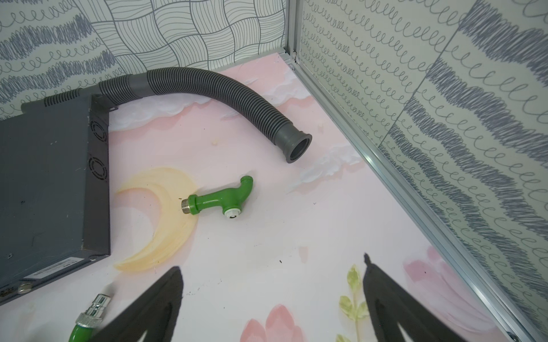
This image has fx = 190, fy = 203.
(1) What distance is the green tap located at x=227, y=198 from the robot's fingertips?
(1) 7.6in
(2) 35.0in
(3) 16.3in
Solution: (1) 7.6in
